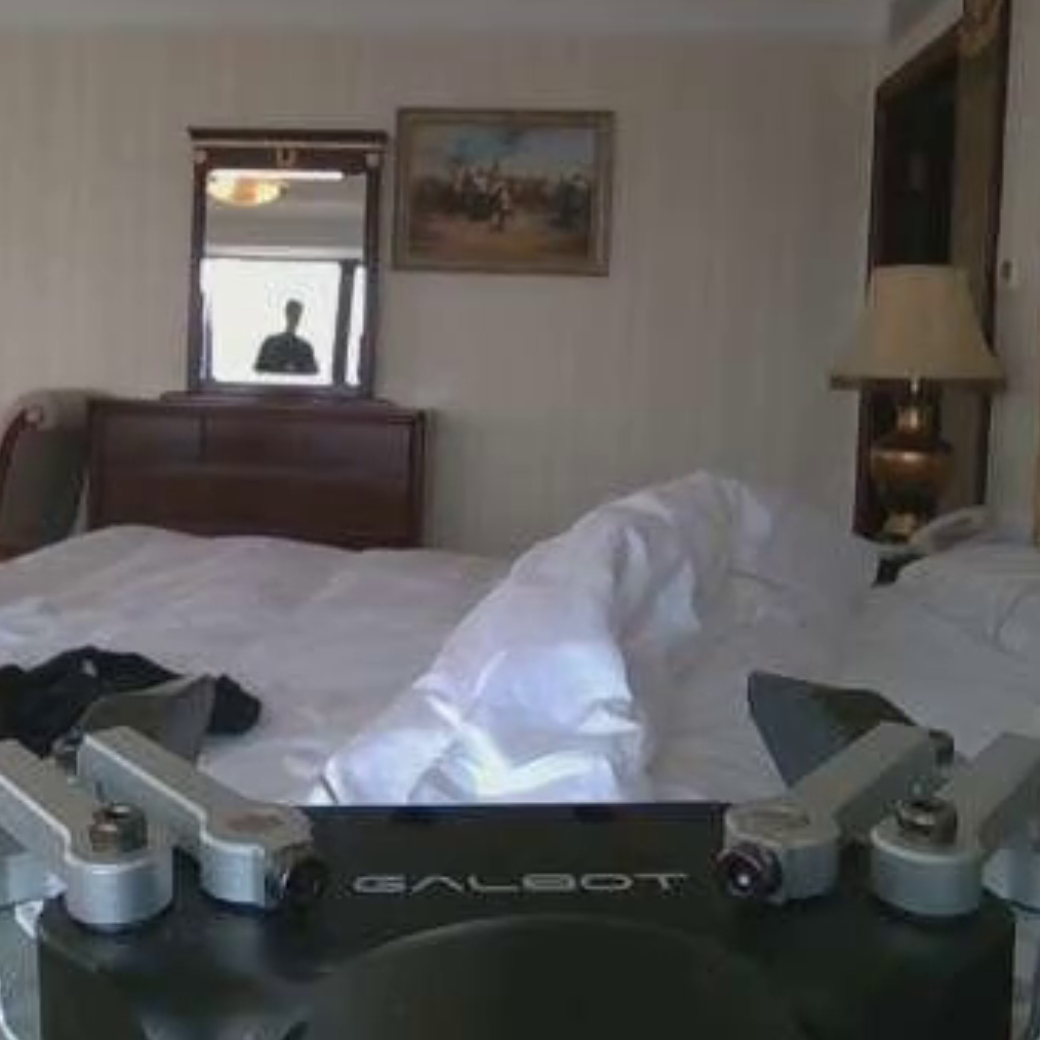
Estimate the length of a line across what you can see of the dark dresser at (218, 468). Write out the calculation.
Actual size ≈ 112.2 cm
Endpoints: (91, 464), (423, 477)
Apparent size = sqrt((423 - 91)^2 + (477 - 464)^2) = 332 px
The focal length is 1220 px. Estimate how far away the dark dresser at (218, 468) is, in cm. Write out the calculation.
Distance from the camera = focal length * actual size / apparent size = 1220 * 112.2 / 332 = 412.3 cm
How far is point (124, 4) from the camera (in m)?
4.515
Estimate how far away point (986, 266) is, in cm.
322.0
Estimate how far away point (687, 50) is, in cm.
437.9
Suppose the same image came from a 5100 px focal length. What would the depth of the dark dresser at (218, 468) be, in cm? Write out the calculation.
Distance from the camera = focal length * actual size / apparent size = 5100 * 112.2 / 332 = 1723.6 cm
